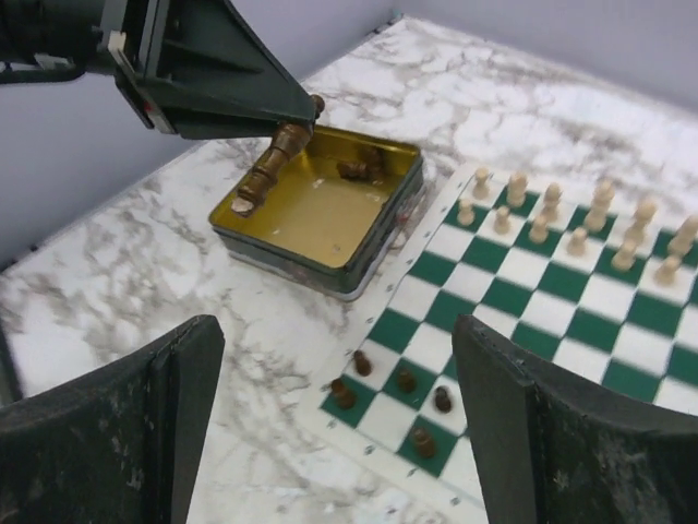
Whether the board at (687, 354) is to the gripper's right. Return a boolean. true
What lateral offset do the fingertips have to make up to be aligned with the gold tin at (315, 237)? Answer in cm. 3.3 centimeters to the left to line up with the gold tin at (315, 237).
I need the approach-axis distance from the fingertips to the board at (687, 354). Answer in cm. Approx. 9.8 centimeters.
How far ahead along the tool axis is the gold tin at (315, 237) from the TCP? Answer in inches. Still 10.6 inches.
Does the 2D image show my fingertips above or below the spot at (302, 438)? The fingertips appear above the spot at (302, 438) in the 2D image.
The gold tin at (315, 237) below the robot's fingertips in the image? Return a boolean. False.
